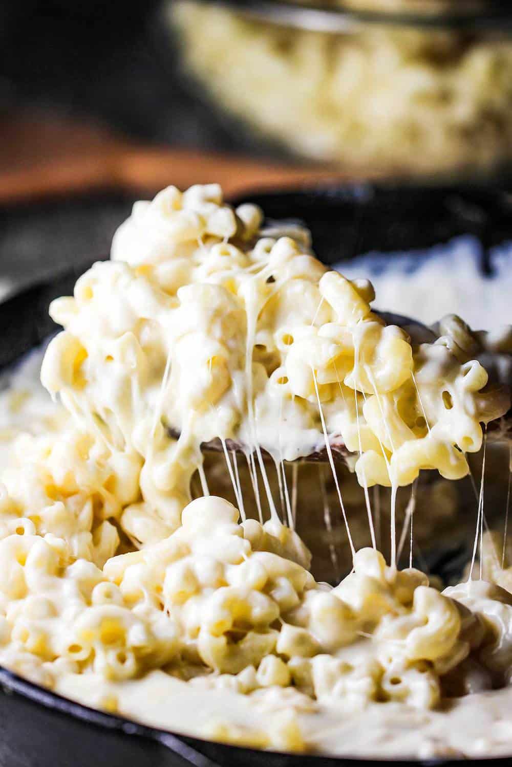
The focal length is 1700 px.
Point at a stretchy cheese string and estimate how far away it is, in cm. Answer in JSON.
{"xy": [332, 464], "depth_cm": 55.6}
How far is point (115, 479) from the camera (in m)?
0.578
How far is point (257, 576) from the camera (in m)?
0.512
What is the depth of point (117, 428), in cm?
58.6
